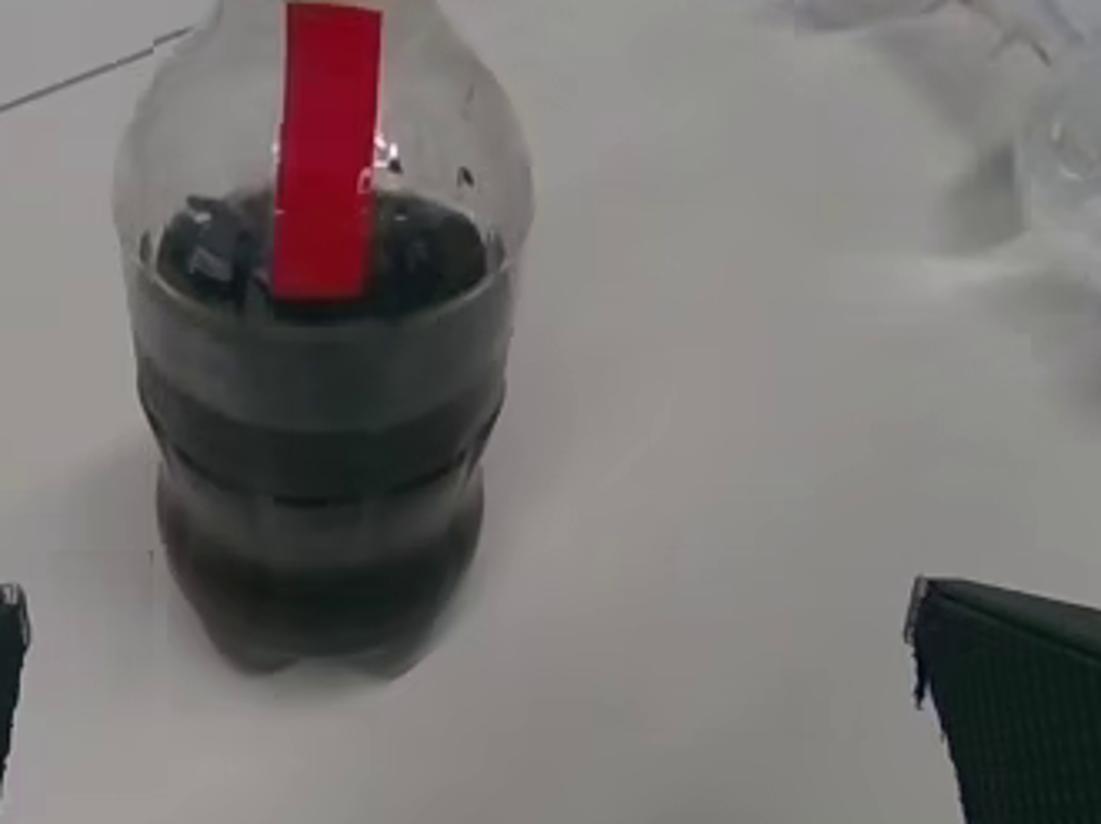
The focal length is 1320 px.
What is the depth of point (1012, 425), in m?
0.296
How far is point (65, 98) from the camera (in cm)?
35.7
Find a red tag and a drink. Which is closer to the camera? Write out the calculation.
Red tag: at (325, 141), depth ≈ 15.6 cm
Drink: at (311, 428), depth ≈ 18.9 cm
Compare the depths: 15.6 < 18.9
Closer: red tag
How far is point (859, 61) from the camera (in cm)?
37.4
